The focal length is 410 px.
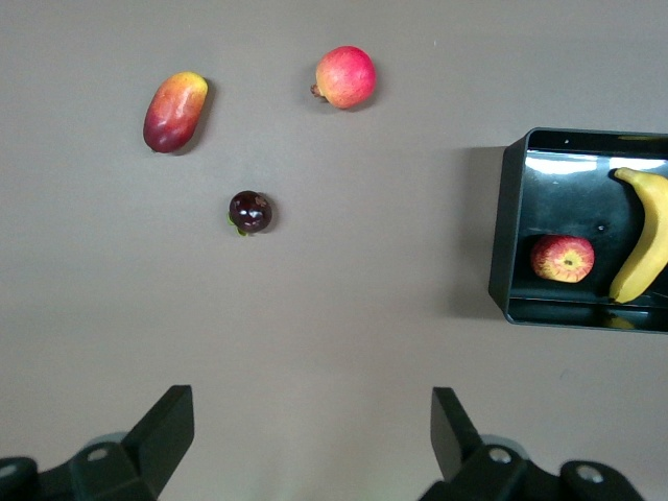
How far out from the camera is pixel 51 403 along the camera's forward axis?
680 mm

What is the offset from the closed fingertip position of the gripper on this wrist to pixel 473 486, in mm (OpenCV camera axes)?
(40, -11, -76)

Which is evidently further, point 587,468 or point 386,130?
point 386,130

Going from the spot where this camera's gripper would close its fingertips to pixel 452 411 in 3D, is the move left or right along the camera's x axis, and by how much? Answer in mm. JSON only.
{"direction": "right", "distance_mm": 47}

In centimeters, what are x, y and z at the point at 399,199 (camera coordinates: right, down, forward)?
(9.1, -8.1, 59.5)

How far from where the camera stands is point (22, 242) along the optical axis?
0.641 metres

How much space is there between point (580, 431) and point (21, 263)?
93.0 cm

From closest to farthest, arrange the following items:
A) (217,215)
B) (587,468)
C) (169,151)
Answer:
(587,468) → (169,151) → (217,215)

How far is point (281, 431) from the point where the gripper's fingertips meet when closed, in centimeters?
55.4

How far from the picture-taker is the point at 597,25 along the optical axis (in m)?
0.545

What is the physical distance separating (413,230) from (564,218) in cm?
21.8

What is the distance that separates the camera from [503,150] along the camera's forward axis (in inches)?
22.71

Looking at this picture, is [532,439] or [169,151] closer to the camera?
[169,151]

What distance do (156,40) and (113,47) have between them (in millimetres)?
66

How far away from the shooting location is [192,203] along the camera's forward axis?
615 mm

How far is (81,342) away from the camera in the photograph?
2.168ft

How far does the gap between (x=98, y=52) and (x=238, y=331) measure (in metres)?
0.465

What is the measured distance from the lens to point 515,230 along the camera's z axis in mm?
497

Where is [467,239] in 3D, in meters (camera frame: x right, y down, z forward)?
(0.192, -0.023, 0.598)

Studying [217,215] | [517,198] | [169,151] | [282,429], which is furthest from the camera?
[282,429]

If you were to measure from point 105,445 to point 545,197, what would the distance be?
61.2 cm

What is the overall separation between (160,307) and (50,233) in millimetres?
209

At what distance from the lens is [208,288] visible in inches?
24.93

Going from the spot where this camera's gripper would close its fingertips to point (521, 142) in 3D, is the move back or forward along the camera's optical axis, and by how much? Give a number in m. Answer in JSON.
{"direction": "forward", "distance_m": 0.328}

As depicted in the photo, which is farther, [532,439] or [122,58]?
[532,439]

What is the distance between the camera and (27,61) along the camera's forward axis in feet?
1.965

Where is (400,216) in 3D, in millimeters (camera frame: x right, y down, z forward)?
(93, -57, 599)
